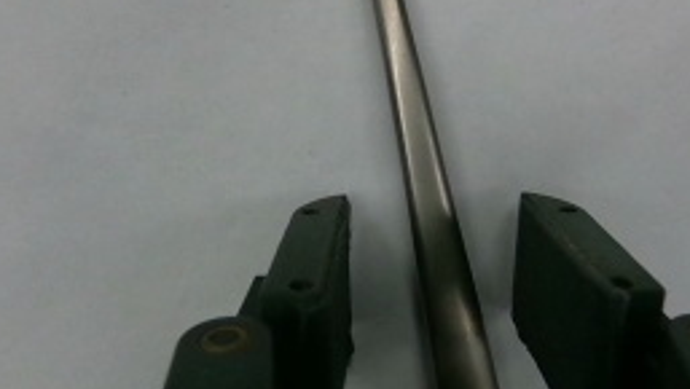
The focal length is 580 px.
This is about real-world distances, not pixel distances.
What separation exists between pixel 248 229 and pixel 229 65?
0.030 m

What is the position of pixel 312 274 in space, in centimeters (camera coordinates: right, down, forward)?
(-0.4, 1.0, 7.3)

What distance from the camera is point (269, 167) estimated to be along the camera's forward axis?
0.359ft

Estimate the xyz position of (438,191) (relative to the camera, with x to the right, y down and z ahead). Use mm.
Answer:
(17, 0, 106)

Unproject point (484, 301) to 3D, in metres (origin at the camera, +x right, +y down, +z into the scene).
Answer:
(0.027, 0.021, 0.109)

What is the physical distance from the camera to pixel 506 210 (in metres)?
0.108

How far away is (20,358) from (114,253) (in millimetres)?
28

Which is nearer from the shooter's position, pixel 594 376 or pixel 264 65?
pixel 594 376

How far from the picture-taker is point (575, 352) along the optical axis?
0.242 feet

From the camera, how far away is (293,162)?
109 millimetres

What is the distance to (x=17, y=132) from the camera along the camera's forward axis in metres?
0.111

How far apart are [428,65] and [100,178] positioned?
64 mm

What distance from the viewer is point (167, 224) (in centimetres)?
11.1

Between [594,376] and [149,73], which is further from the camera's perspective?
[149,73]

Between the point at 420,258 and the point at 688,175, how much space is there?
2.09 inches

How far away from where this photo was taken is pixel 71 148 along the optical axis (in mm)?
111

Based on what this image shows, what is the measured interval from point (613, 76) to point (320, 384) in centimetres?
7.7

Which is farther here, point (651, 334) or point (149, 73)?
point (149, 73)

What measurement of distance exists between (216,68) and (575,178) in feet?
0.228

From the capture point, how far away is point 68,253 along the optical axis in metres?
0.112

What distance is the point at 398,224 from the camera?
0.357 ft
